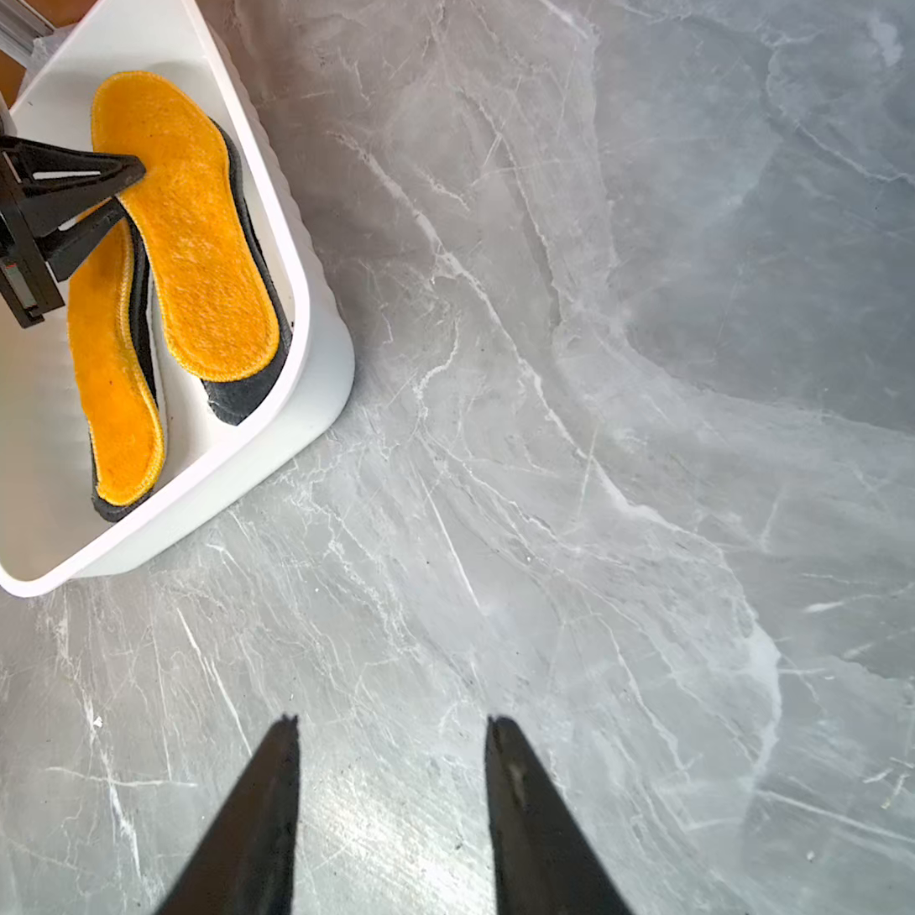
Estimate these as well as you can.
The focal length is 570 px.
Q1. How close are the fingertips to the orange insole seen at (221,329), distance-wise?
1) 2.3 inches 2) 10.7 inches 3) 5.0 inches
A1. 2

